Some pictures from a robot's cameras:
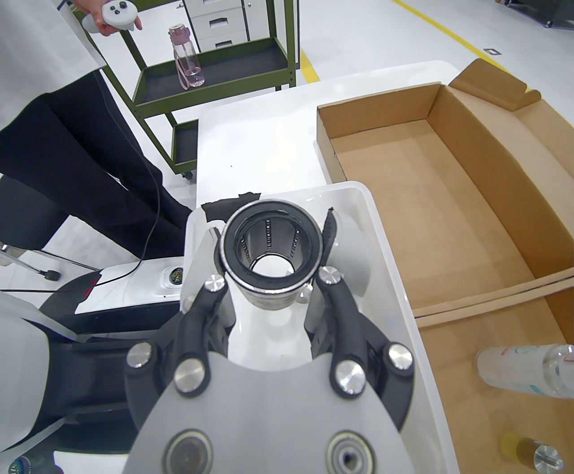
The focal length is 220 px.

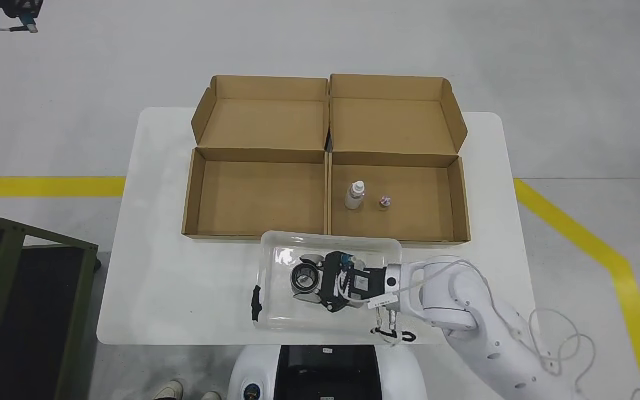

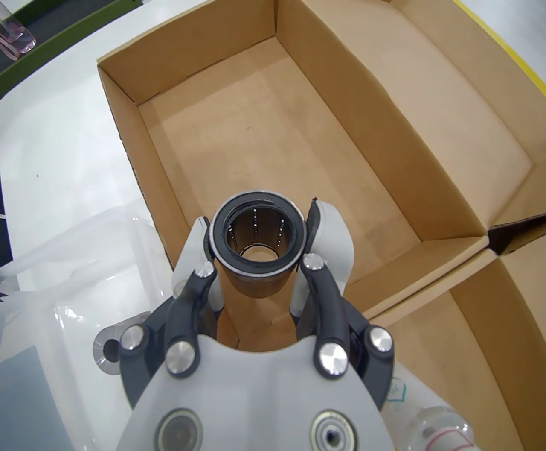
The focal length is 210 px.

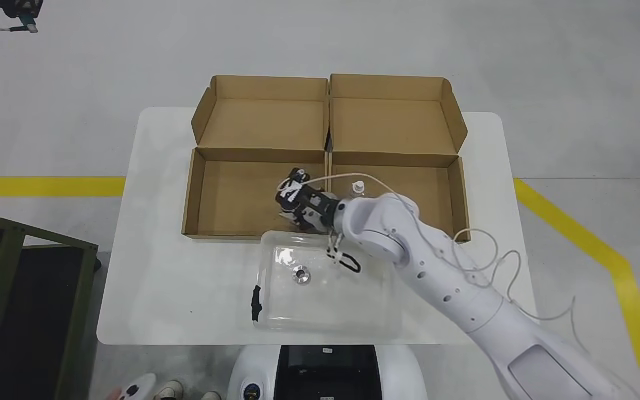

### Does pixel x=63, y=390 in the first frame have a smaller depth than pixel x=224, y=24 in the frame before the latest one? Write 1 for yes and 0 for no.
0

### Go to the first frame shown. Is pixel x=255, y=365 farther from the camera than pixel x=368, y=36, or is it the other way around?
pixel x=368, y=36

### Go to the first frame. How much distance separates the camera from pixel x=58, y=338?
about 0.46 meters

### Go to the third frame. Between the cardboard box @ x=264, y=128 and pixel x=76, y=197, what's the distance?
about 0.24 meters

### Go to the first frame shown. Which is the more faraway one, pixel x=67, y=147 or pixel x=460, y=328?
pixel x=67, y=147

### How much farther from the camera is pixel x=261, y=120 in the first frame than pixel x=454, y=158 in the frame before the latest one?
0.30 meters

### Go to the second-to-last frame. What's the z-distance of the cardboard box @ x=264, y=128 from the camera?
about 0.23 meters

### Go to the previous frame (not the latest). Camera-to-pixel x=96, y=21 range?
about 0.53 meters

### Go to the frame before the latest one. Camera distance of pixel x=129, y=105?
about 0.23 meters

